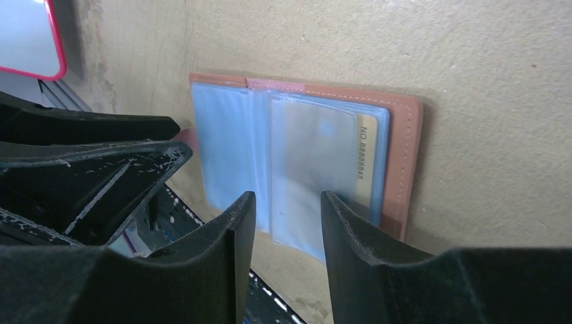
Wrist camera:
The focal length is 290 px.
Q: My fingers vs the card holder located at <282, 143>: how far apart, left to right? (Unit: m) Answer in a sentence.
A: Seen from the wrist camera, the card holder located at <282, 143> is offset from the fingertips by 0.003m to the left.
Q: In the direction the gripper is pointing, how far off is the card holder located at <282, 143>? (Unit: m) Answer in a sentence.
A: The along-axis distance from the fingertips to the card holder located at <282, 143> works out to 0.031m.
